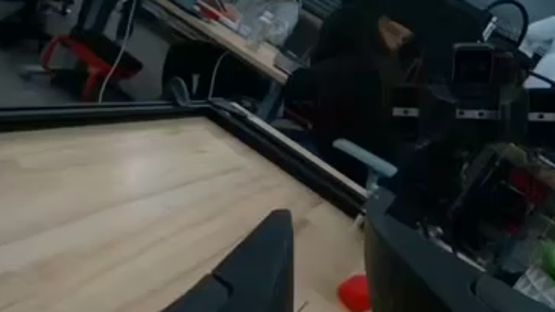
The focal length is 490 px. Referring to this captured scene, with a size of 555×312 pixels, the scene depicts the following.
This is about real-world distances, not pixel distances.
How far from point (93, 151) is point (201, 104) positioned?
1.033 feet

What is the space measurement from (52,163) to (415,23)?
14.205 ft

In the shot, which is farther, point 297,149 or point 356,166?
point 356,166

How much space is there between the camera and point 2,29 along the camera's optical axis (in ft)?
9.461

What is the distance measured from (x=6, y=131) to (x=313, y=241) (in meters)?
0.364

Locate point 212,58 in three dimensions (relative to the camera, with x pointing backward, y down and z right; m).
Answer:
(-2.533, -0.500, -0.335)

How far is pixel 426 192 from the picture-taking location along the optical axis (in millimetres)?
735

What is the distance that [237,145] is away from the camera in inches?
31.38

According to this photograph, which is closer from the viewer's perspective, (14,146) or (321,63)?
(14,146)

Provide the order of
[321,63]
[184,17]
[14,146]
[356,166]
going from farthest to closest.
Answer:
[184,17] > [321,63] > [356,166] > [14,146]

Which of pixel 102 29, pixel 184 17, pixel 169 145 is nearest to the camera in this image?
pixel 169 145

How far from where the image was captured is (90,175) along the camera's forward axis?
1.596 feet

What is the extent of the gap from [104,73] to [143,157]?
2.312 meters

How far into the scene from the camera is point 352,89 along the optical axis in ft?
6.185

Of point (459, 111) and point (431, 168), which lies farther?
point (431, 168)

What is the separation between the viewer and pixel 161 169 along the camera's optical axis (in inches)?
22.75

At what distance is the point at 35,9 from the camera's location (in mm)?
3009

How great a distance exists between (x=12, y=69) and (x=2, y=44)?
0.319m

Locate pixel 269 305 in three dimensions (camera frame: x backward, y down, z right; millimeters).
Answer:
(-65, 20, -1)

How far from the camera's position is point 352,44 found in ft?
6.443

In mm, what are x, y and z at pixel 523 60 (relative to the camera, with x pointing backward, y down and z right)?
(-589, -116, 299)

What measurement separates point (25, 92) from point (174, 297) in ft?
8.334

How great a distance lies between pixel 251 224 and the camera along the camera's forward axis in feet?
1.879
